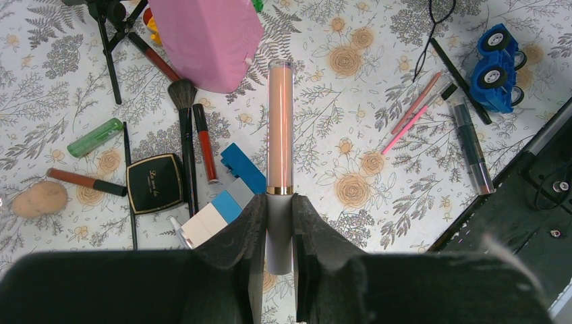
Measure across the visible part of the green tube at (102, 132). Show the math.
Physical size ≈ 7.1 cm
Opposite edges: (71, 153), (121, 121)
Apparent size = √((121 - 71)² + (153 - 121)²) = 59 px
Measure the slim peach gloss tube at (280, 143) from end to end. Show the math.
Physical size ≈ 10.7 cm
Opposite edges: (279, 274), (281, 60)
Apparent size = √((281 - 279)² + (274 - 60)²) = 214 px
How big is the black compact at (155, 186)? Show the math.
Physical size ≈ 6.6 cm
Opposite edges: (151, 156), (159, 210)
Apparent size = √((159 - 151)² + (210 - 156)²) = 55 px
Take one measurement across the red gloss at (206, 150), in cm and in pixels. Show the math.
Physical size ≈ 6.6 cm
Opposite edges: (202, 131), (213, 182)
Apparent size = √((213 - 202)² + (182 - 131)²) = 52 px
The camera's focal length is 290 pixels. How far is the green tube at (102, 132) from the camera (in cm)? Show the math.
Distance from the camera = focal length · physical size / apparent size = 290 · 7.1 / 59 = 34.9 cm
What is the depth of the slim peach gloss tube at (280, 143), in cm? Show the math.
Distance from the camera = focal length · physical size / apparent size = 290 · 10.7 / 214 = 14.5 cm
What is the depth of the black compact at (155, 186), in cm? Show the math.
Distance from the camera = focal length · physical size / apparent size = 290 · 6.6 / 55 = 34.8 cm
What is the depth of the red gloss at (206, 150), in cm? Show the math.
Distance from the camera = focal length · physical size / apparent size = 290 · 6.6 / 52 = 36.8 cm
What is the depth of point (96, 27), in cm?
41.1
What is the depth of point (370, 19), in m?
0.395
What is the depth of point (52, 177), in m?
0.360
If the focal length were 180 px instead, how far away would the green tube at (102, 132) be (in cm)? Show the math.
Distance from the camera = focal length · physical size / apparent size = 180 · 7.1 / 59 = 21.7 cm
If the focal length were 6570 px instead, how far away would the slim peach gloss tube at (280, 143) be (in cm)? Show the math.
Distance from the camera = focal length · physical size / apparent size = 6570 · 10.7 / 214 = 328.5 cm
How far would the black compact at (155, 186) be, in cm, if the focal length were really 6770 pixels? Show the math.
Distance from the camera = focal length · physical size / apparent size = 6770 · 6.6 / 55 = 812.4 cm
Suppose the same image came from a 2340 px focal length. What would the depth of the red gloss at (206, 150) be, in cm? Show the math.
Distance from the camera = focal length · physical size / apparent size = 2340 · 6.6 / 52 = 297.0 cm
